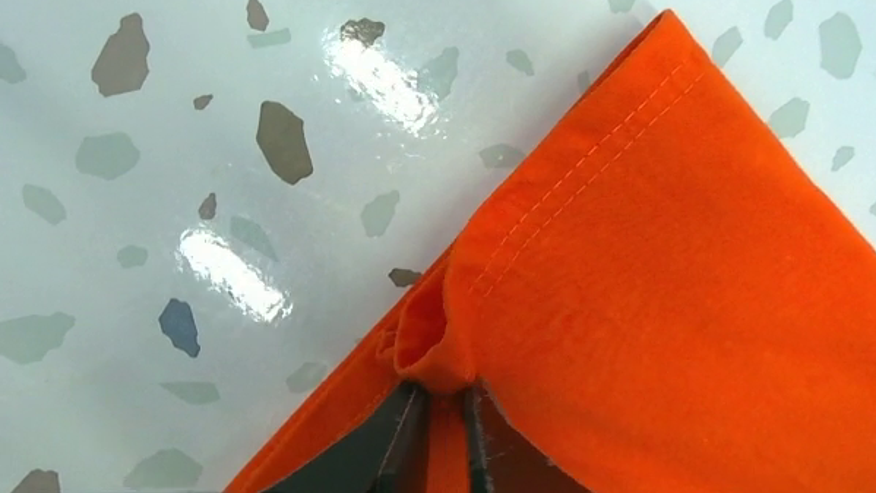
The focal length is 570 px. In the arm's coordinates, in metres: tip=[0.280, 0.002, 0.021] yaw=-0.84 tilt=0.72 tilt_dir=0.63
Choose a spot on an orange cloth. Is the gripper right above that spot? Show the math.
Orange cloth: at (670, 312)
Spot straight below the gripper: (445, 387)
Offset right in the image ≈ 0.064 m
Offset up in the image ≈ 0.018 m
Image right, in the arm's axes = (cos(yaw), sin(yaw)) = (cos(-0.84), sin(-0.84)) = (0.667, -0.745)
Image up, in the arm's axes = (-sin(yaw), cos(yaw)) = (0.745, 0.667)
Move = offset right × image right + offset up × image up = 0.064 × (0.667, -0.745) + 0.018 × (0.745, 0.667) = (0.056, -0.036) m
Target = tip + move = (0.280, 0.002) + (0.056, -0.036) = (0.336, -0.034) m
Length of the move = √(0.056² + (-0.036)²) = 0.067 m
Lined up (within 0.02 m)? 0.067 ≥ 0.02, so no
